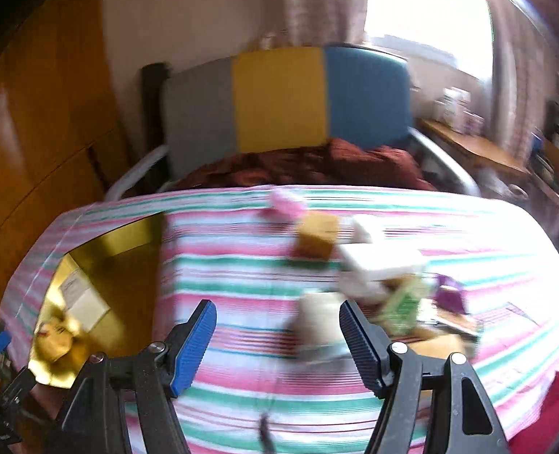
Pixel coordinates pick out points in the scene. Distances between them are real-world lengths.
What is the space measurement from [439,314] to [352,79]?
882 millimetres

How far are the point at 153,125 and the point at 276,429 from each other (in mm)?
1282

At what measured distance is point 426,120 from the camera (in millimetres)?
916

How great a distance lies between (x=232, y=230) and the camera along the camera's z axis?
356 millimetres

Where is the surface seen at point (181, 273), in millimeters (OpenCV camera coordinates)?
(-142, 65, 295)

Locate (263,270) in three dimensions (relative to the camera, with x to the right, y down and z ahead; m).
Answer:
(-0.021, 0.057, 0.289)

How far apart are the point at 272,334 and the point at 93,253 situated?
0.374m

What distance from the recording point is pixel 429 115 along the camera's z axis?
0.956m

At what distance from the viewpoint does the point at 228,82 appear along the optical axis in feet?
2.560

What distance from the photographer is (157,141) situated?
0.999 metres

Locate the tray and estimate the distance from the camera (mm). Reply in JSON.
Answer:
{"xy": [112, 240], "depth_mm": 322}

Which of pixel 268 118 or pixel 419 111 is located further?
pixel 419 111

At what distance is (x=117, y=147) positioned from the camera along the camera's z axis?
3.536 feet

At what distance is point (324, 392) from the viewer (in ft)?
0.539

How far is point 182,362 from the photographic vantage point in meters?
0.065

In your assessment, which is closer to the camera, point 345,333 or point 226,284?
point 345,333

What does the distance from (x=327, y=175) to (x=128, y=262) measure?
57.5 centimetres

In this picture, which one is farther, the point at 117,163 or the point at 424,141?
the point at 117,163

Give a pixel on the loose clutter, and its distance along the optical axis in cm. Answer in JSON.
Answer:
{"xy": [384, 279], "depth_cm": 22.3}
